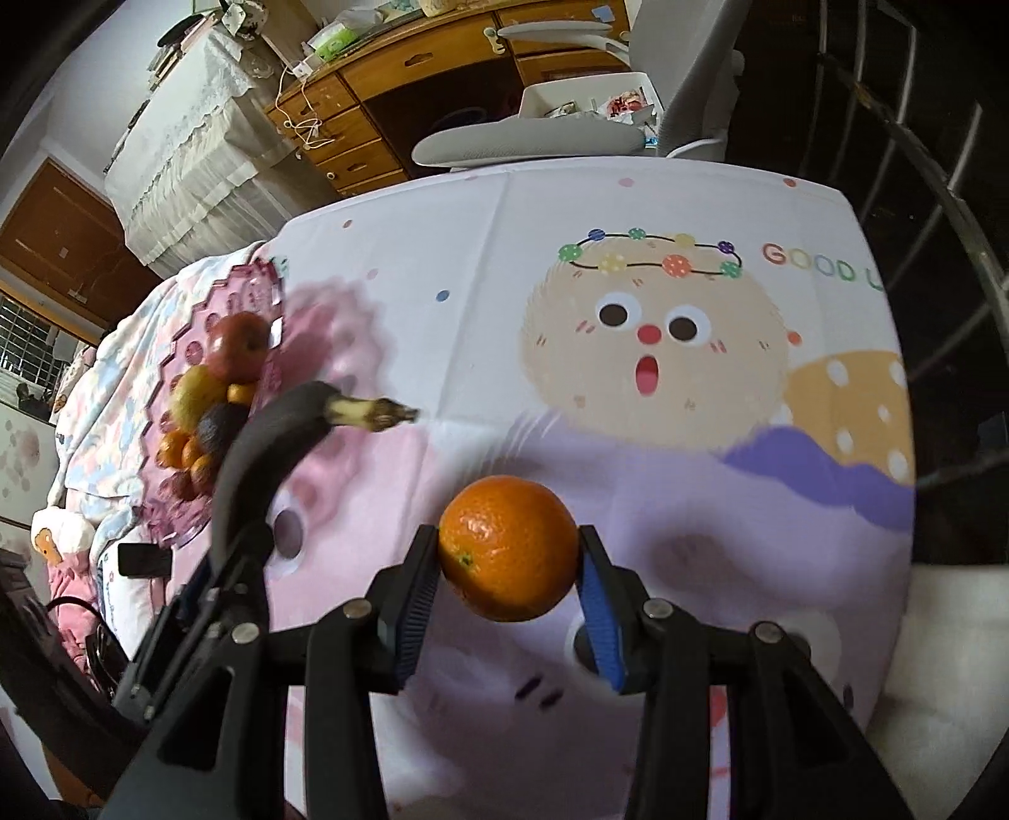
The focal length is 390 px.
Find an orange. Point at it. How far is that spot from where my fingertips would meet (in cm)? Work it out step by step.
Where the fingertips would meet: at (509, 541), depth ~ 12.9 cm
Orange: at (506, 533), depth ~ 9.9 cm
Ahead = object depth - fingertip depth = 9.9 - 12.9 = -3.0 cm
Right of the fingertips ~ -0.1 cm
Down from the fingertips ~ -1.0 cm
Total distance = sqrt(ahead**2 + right**2 + down**2) = sqrt((-3.0)**2 + (-0.1)**2 + (-1.0)**2) = 3.2 cm
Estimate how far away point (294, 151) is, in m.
1.013
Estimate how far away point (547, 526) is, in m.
0.101
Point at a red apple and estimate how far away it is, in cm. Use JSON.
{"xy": [239, 340], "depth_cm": 25.5}
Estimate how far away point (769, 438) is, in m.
0.181
